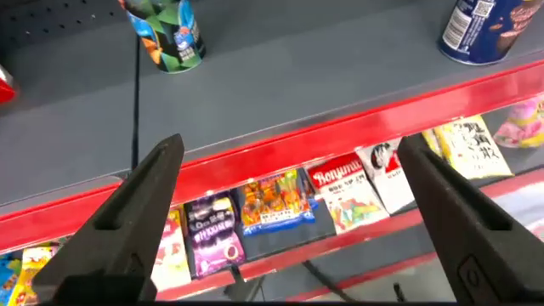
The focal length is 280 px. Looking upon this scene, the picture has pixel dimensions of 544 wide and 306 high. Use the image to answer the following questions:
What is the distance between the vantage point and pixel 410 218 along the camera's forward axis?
2.083 ft

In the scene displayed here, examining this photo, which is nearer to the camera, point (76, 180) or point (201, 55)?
point (76, 180)

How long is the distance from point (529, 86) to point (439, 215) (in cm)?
27.7

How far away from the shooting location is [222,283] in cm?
61.0

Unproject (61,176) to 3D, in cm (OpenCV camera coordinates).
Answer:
(-20.3, 1.4, 26.5)

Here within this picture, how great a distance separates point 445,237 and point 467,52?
25.2 cm

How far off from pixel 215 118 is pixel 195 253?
429mm

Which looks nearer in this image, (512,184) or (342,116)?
(342,116)

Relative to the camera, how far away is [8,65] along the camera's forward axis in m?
0.400

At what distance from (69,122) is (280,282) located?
32.24 inches

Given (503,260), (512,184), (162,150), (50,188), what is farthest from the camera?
(512,184)

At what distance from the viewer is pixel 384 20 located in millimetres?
328

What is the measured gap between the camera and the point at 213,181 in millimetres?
268

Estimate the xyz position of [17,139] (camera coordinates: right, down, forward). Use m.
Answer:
(-0.286, -0.025, 0.307)

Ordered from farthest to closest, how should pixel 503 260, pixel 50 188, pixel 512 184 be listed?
pixel 512 184, pixel 50 188, pixel 503 260

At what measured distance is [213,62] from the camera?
13.00 inches

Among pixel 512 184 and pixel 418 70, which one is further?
pixel 512 184

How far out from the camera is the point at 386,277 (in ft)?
3.321

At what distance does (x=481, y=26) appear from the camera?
0.246 m

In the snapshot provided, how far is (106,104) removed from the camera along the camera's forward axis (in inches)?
12.41

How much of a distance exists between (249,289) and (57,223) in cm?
73.7

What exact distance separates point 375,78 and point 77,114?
33.1 centimetres

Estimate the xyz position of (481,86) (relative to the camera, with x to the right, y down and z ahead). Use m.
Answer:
(0.199, -0.072, 0.260)
